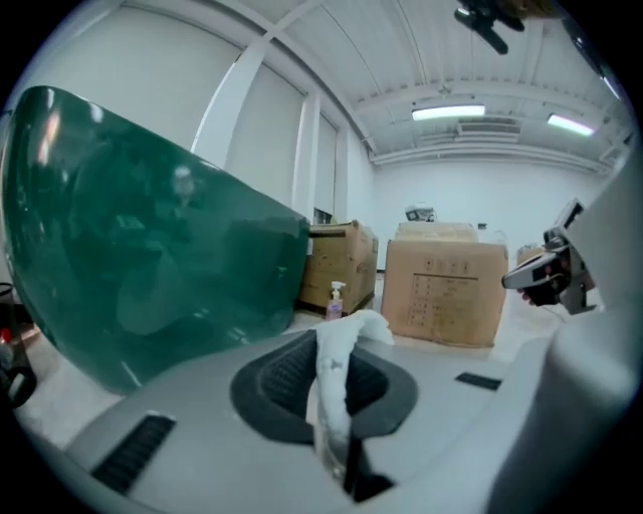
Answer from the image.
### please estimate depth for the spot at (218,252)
316 mm

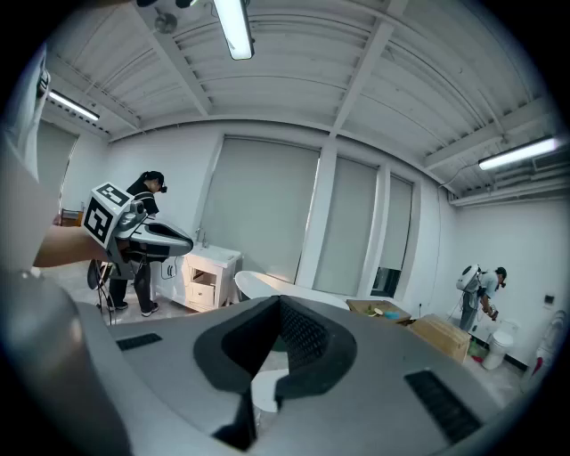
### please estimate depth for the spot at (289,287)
1587 mm

